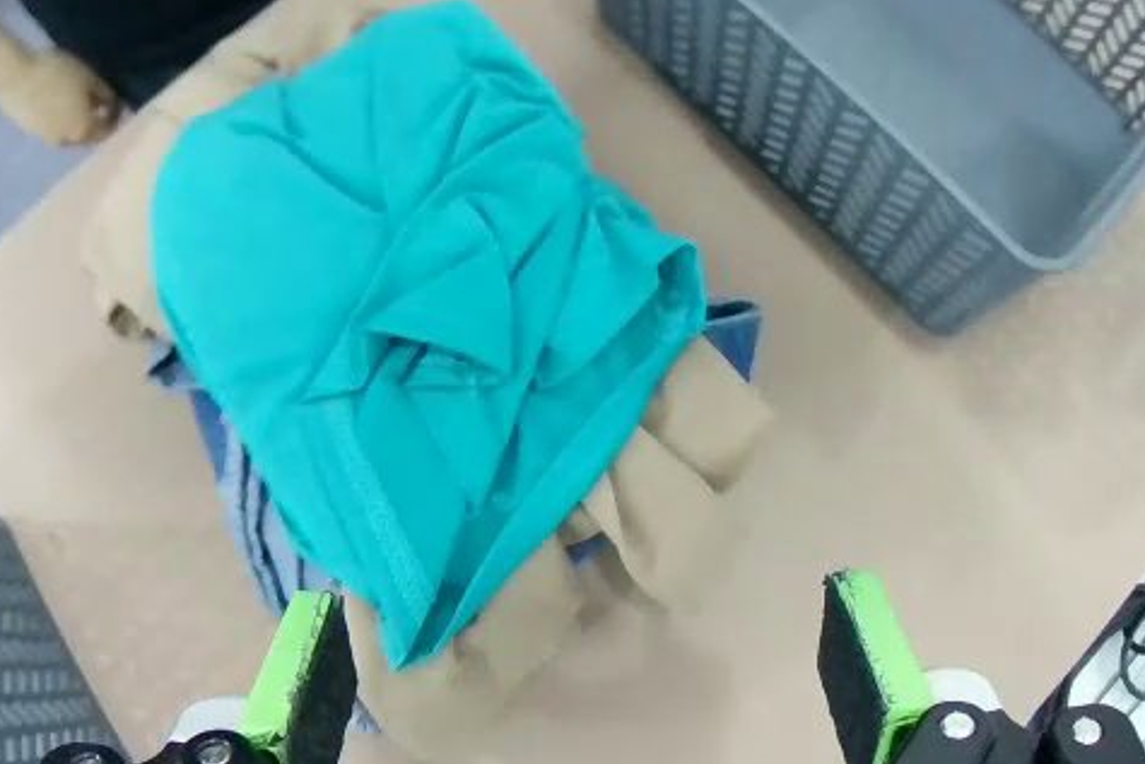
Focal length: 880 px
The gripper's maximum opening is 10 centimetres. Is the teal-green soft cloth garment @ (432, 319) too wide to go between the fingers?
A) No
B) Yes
B

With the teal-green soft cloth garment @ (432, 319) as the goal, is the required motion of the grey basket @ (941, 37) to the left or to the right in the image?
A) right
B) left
B

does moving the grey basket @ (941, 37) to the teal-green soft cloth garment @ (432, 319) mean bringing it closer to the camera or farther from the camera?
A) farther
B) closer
B

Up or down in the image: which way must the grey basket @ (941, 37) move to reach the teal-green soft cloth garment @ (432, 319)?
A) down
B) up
A

